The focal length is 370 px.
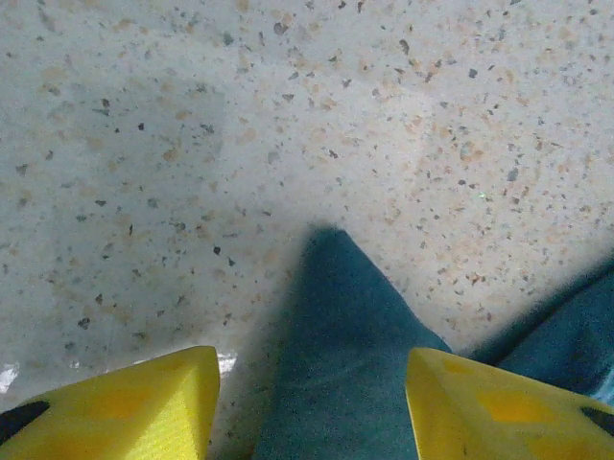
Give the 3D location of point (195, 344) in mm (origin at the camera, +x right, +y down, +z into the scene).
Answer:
(-31, 32, 103)

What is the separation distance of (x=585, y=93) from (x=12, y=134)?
6.73 inches

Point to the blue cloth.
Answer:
(341, 356)

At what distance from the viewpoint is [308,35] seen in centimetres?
9.3

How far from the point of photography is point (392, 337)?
4.20 inches

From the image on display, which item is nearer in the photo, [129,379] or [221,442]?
[129,379]

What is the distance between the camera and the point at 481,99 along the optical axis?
0.380ft

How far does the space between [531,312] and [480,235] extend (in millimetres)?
49

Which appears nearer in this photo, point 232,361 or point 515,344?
point 232,361

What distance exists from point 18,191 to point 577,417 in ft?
0.38

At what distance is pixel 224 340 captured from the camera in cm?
10.5

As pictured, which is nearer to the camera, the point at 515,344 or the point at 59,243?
the point at 59,243

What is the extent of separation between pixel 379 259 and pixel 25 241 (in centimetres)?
9.3

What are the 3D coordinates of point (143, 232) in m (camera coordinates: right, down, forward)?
(-0.040, 0.001, 0.091)

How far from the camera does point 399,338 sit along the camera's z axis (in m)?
0.11

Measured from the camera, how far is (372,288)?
106 millimetres

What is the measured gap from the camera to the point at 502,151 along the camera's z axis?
0.12 m

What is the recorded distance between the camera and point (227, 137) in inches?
3.63
